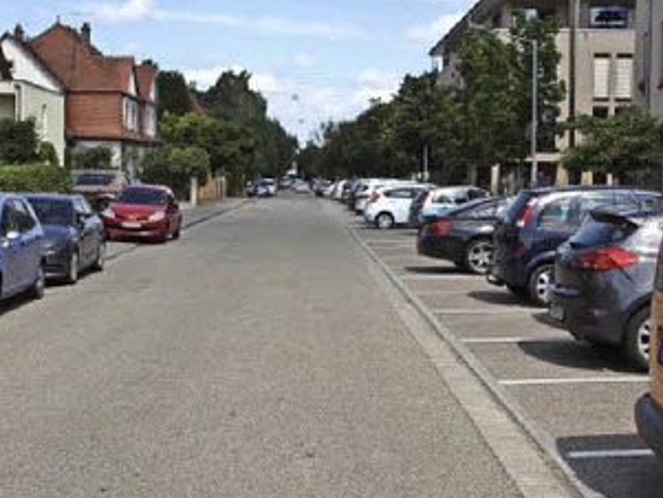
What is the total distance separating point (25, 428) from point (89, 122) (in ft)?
207

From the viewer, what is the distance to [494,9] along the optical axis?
237ft

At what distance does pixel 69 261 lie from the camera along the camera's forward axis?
19.4m

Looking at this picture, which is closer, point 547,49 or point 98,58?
point 547,49

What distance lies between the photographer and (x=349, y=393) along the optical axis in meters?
9.65

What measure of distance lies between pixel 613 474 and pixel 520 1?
63.6 metres

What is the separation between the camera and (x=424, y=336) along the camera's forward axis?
43.8 ft

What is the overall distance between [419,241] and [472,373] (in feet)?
38.2

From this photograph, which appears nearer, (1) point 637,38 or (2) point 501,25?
(1) point 637,38

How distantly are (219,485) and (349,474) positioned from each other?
0.77 m

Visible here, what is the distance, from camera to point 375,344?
1259cm

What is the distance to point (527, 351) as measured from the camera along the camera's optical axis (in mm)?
12004

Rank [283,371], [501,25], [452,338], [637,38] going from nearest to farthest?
1. [283,371]
2. [452,338]
3. [637,38]
4. [501,25]

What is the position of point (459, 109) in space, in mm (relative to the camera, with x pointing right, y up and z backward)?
(5748, 6286, -54296)

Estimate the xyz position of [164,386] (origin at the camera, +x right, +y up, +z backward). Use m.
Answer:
(-1.34, -1.11, -9.82)

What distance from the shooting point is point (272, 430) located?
813cm

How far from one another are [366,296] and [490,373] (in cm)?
731

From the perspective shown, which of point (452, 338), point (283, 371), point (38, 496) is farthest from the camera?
point (452, 338)

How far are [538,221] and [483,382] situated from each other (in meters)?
5.98

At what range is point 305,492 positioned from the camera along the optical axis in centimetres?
653

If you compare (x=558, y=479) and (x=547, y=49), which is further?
(x=547, y=49)

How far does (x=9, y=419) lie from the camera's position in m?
8.51

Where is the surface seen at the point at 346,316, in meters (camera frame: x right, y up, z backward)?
(0.20, -0.84, -15.18)
